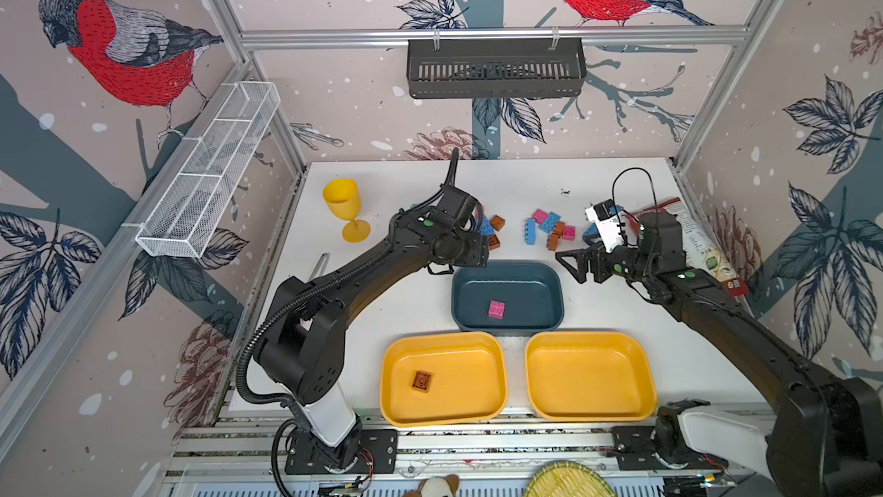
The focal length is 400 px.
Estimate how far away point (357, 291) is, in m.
0.503
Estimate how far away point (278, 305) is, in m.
0.474
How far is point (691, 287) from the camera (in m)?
0.597
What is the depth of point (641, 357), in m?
0.805
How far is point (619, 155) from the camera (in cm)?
128.4
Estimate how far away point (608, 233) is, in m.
0.743
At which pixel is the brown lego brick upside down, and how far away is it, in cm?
(421, 381), 81.2 cm
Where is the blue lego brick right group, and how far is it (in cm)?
(551, 219), 110.6 cm
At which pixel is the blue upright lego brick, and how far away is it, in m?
(530, 230), 1.062 m
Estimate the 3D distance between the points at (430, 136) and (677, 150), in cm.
77.8
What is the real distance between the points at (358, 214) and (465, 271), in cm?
31.1
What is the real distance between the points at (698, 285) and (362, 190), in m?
0.866
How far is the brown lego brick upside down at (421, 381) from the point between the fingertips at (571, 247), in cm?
41.2
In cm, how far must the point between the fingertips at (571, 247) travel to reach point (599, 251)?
10.8
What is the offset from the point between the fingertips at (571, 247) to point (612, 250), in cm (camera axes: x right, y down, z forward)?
5.3, -0.4, -9.5
